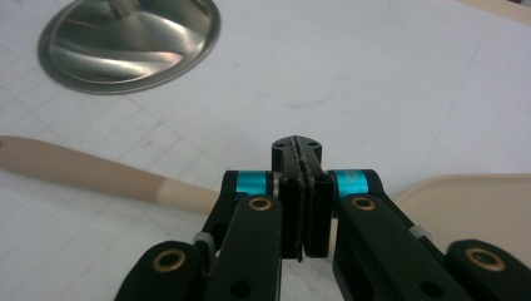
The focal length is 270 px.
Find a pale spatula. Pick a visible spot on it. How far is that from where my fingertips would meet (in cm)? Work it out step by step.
Where the fingertips would meet: pixel (286, 166), depth: about 11.2 cm
Pale spatula: pixel (94, 171), depth: about 15.3 cm
Forward = object depth - fingertip depth = 15.3 - 11.2 = 4.1 cm
Right of the fingertips: about -10.5 cm
Down from the fingertips: about 0.5 cm
Straight-line distance = sqrt(forward^2 + right^2 + down^2) = sqrt(4.1^2 + (-10.5)^2 + 0.5^2) = 11.3 cm
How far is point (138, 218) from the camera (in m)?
0.147
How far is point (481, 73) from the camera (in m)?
0.205
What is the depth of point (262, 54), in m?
0.215
